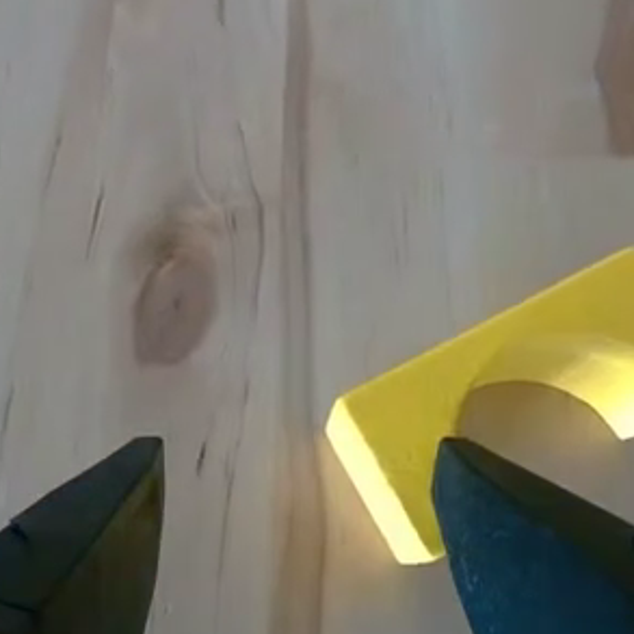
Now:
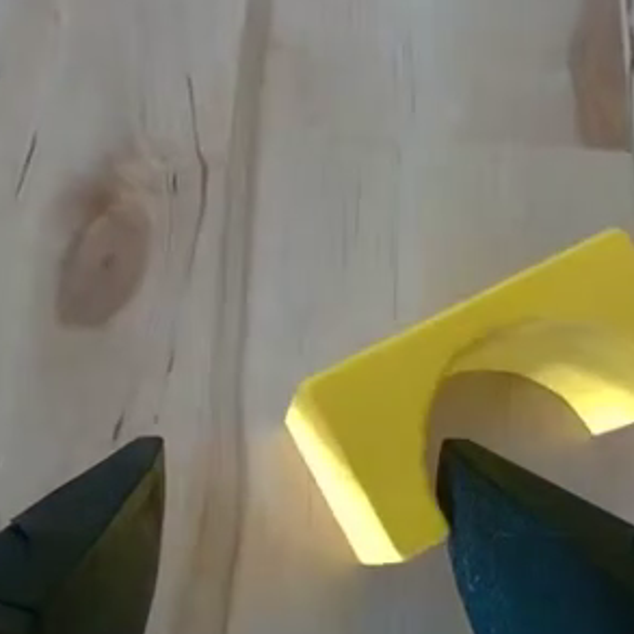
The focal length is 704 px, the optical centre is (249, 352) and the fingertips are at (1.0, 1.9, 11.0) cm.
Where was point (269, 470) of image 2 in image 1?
[332, 483]
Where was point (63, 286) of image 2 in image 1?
[139, 329]
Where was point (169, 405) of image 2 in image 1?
[247, 432]
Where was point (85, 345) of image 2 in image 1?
[165, 382]
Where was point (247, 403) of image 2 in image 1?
[316, 425]
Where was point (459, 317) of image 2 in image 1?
[485, 333]
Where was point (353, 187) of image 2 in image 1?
[401, 214]
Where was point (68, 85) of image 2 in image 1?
[127, 139]
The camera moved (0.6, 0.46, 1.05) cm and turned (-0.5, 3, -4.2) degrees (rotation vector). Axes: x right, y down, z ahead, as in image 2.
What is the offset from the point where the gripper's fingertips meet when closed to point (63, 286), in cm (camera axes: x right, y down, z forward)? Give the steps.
Match in image 1: (139, 329)
Lens distortion: small
Without the rotation = (139, 329) rotated by (0.5, -3, 4.2) degrees = (103, 313)
Disparity in x = 103 - 63 = 40 px
Pixels from centre = 103 - 249 = -146 px
Depth = (focal length · move right - pixels from centre · move ahead) / disparity = (704 · 0.6 - (-146) · 1.05) / 40 = (422.4 - (-153.3)) / 40 = 575.7 / 40 = 14.4 cm
Right of the camera = (x - centre x) · depth / focal length = (63 - 249) · 14.4 / 704 = -3.8 cm
Down from the camera = (y - centre y) · depth / focal length = (286 - 352) · 14.4 / 704 = -1.3 cm
From the fingertips = (right, down, depth) - fingertips = (-3.8, -1.3, 14.4) - (1.0, 1.9, 11.0) = (-4.8, -3.2, 3.4) cm
Between the fingers? no
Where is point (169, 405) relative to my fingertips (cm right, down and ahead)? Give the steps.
Match in image 1: (247, 432)
Lens distortion: small
Without the rotation = (247, 432) rotated by (0.5, -3, 4.2) degrees = (205, 424)
Disparity in x = 205 - 169 = 36 px
Pixels from centre = 205 - 249 = -44 px
Depth = (focal length · move right - pixels from centre · move ahead) / disparity = (704 · 0.6 - (-44) · 1.05) / 36 = (422.4 - (-46.2)) / 36 = 468.6 / 36 = 13.0 cm
Right of the camera = (x - centre x) · depth / focal length = (169 - 249) · 13.0 / 704 = -1.5 cm
Down from the camera = (y - centre y) · depth / focal length = (405 - 352) · 13.0 / 704 = 1.0 cm
From the fingertips = (right, down, depth) - fingertips = (-1.5, 1.0, 13.0) - (1.0, 1.9, 11.0) = (-2.5, -0.9, 2.0) cm
Between the fingers? no
